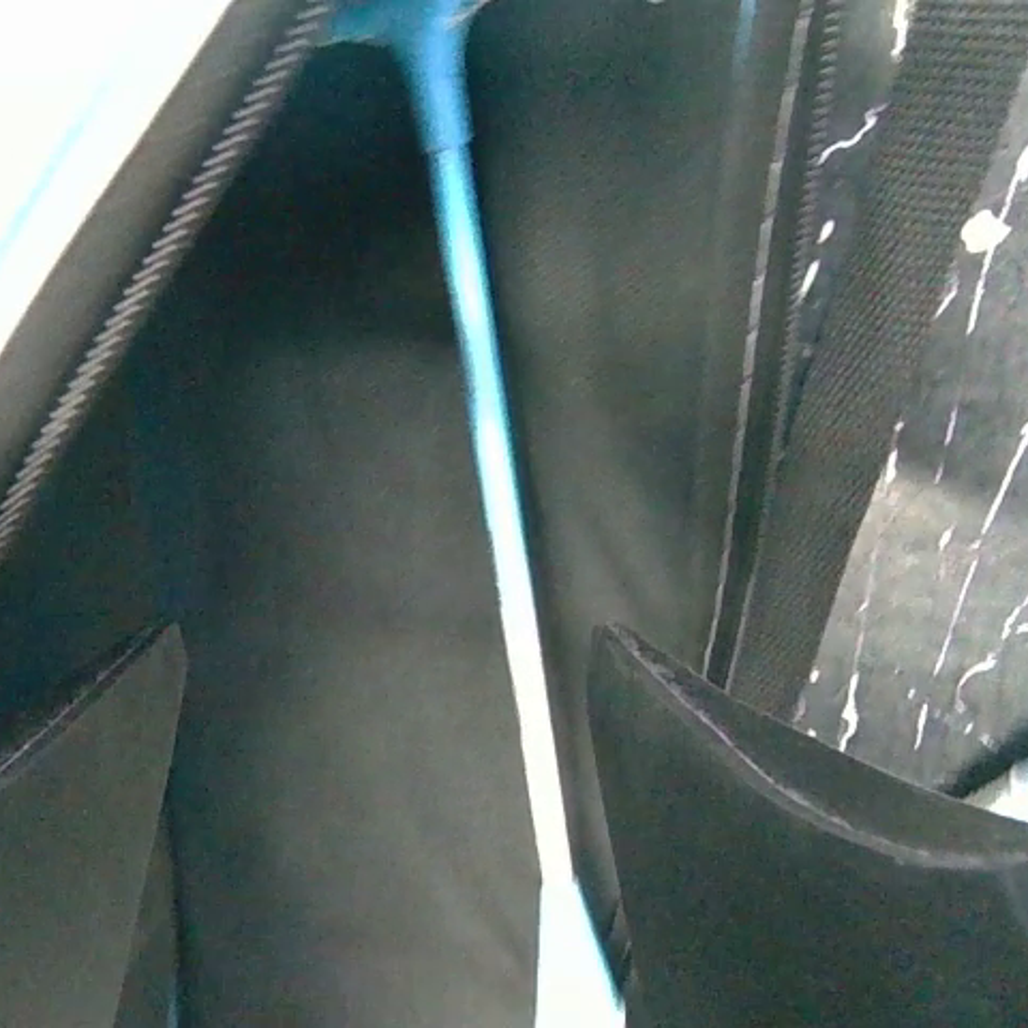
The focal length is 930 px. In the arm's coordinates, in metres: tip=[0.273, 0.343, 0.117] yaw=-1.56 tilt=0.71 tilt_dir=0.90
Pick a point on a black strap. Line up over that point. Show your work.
Black strap: pixel (917, 138)
Going straight down, the gripper lands at: (605, 470)
Gap right in the image ≈ 0.050 m
Gap up in the image ≈ 0.074 m
Image right, in the arm's axes = (cos(yaw), sin(yaw)) = (cos(-1.56), sin(-1.56)) = (0.011, -1.000)
Image up, in the arm's axes = (-sin(yaw), cos(yaw)) = (1.000, 0.011)
Move = gap right × image right + gap up × image up = 0.050 × (0.011, -1.000) + 0.074 × (1.000, 0.011) = (0.075, -0.049) m
New position = tip + move = (0.273, 0.343) + (0.075, -0.049) = (0.348, 0.294) m
Length of the move = √(0.075² + (-0.049)²) = 0.090 m
Lined up already (within 0.02 m)? 0.090 ≥ 0.02, so no
